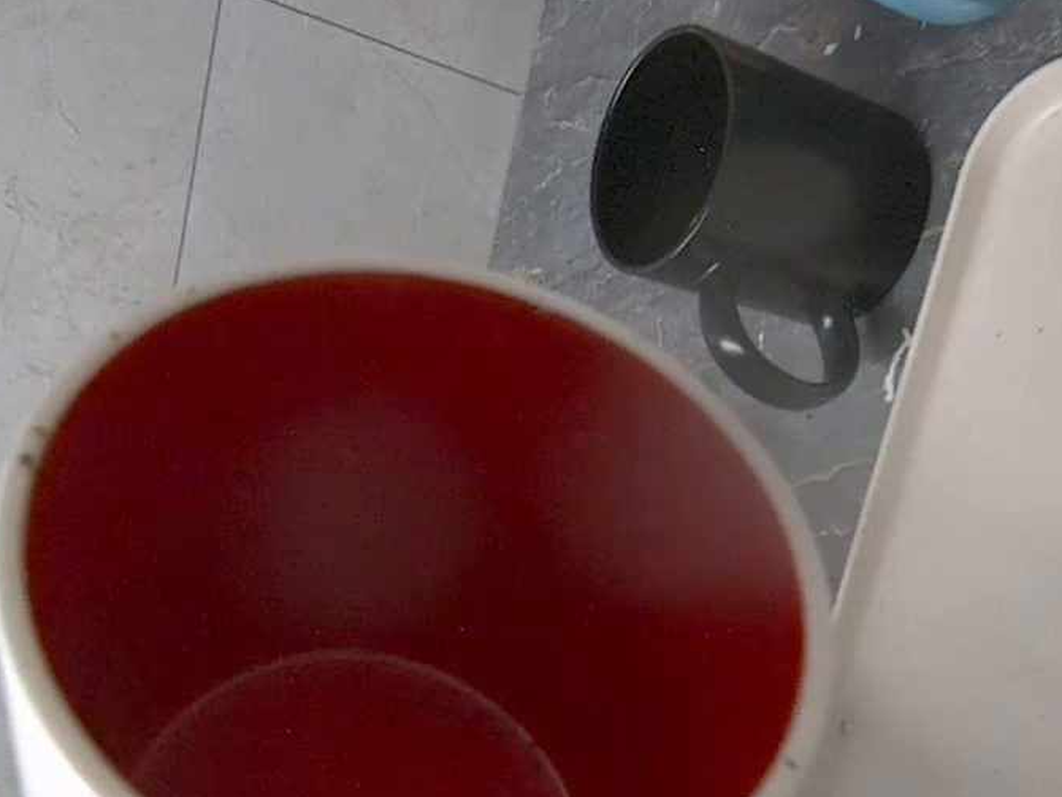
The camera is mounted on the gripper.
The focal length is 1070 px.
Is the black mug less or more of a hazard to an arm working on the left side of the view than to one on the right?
Less
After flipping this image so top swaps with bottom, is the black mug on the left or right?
Right
